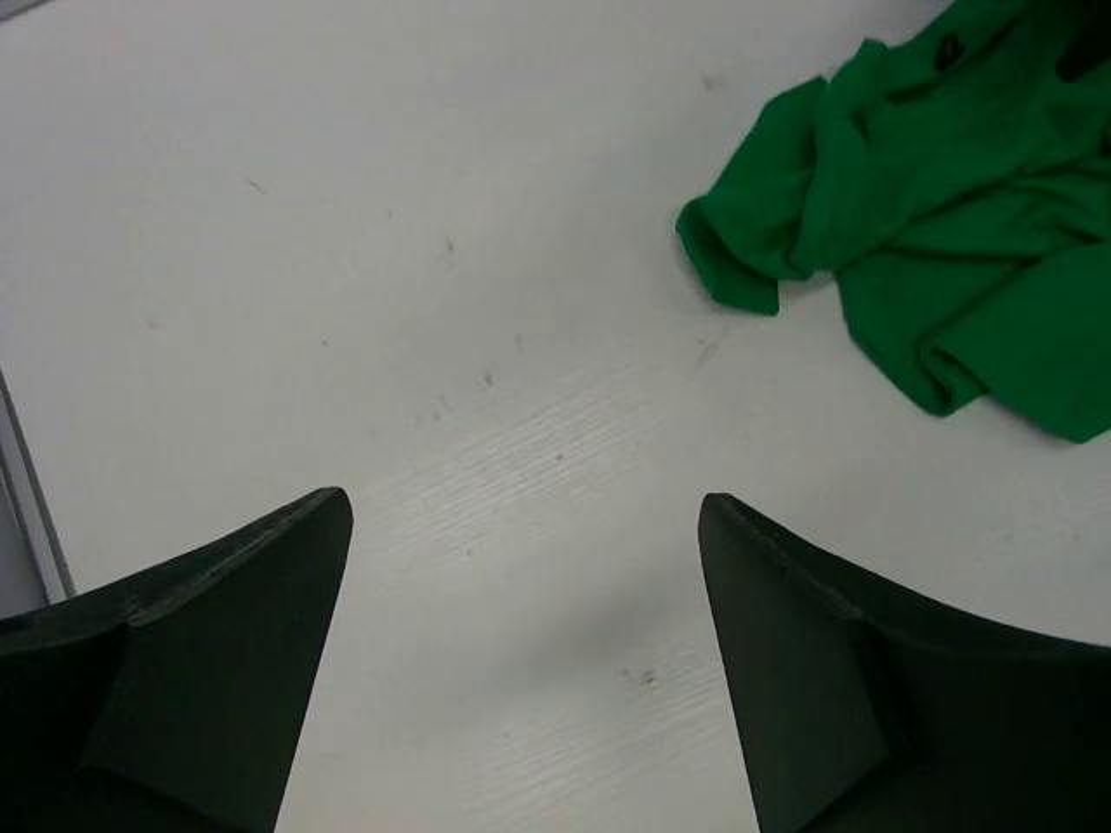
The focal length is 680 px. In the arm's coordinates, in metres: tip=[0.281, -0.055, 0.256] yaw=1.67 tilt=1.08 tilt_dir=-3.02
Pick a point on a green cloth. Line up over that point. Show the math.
Green cloth: pixel (946, 190)
Spot straight below the gripper: (563, 541)
Offset right in the picture ~ 0.213 m
Offset up in the picture ~ 0.188 m
Picture right, in the arm's axes = (cos(yaw), sin(yaw)) = (cos(1.67), sin(1.67)) = (-0.099, 0.995)
Picture up, in the arm's axes = (-sin(yaw), cos(yaw)) = (-0.995, -0.099)
Move = offset right * picture right + offset up * picture up = 0.213 * (-0.099, 0.995) + 0.188 * (-0.995, -0.099) = (-0.208, 0.193) m
Target = tip + move = (0.281, -0.055) + (-0.208, 0.193) = (0.073, 0.138) m
Length of the move = sqrt((-0.208)**2 + 0.193**2) = 0.284 m
Lined up to begin with (within 0.02 m)? 0.284 >= 0.02, so no
